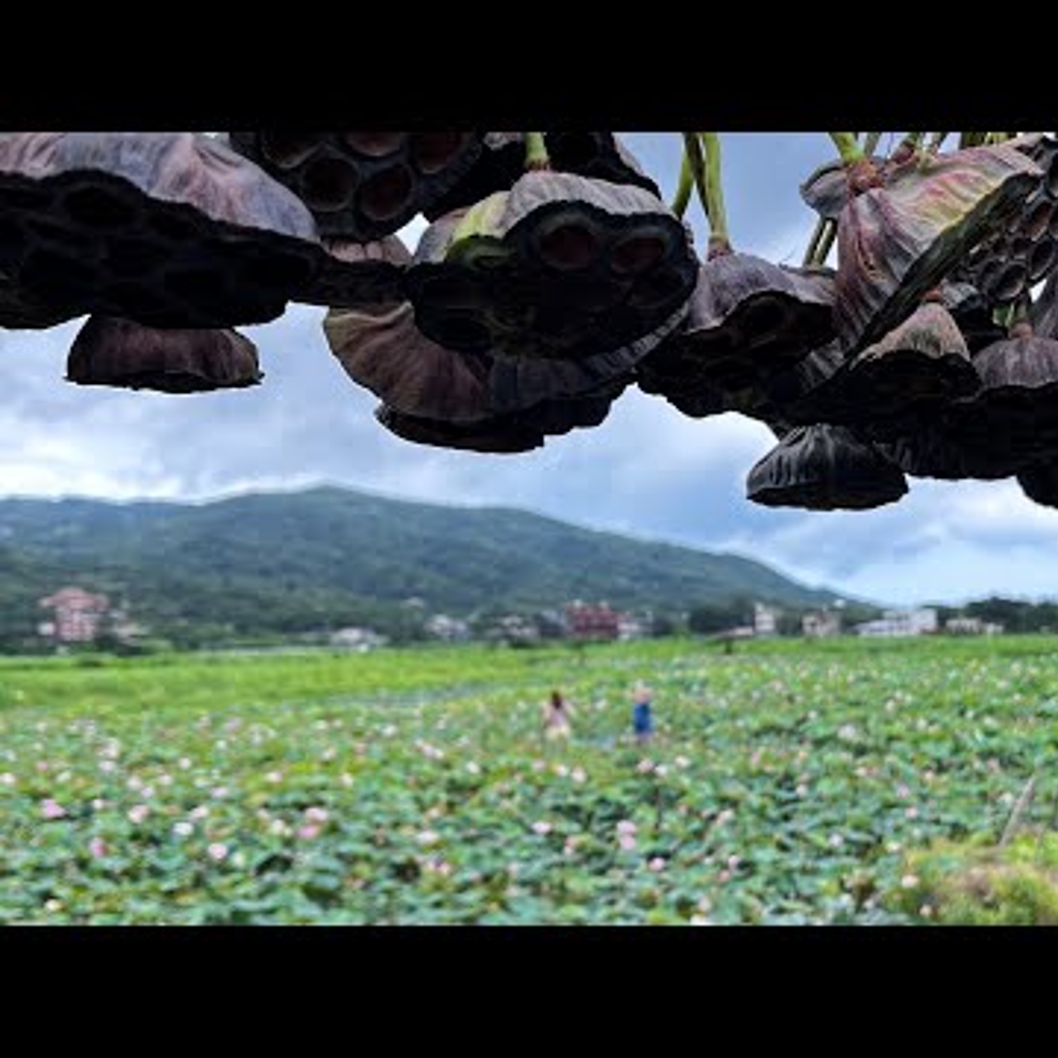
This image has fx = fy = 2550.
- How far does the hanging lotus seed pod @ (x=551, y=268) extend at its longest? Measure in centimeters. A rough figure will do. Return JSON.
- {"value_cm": 9}
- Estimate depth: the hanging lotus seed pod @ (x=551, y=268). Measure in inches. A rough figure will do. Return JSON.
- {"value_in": 32}
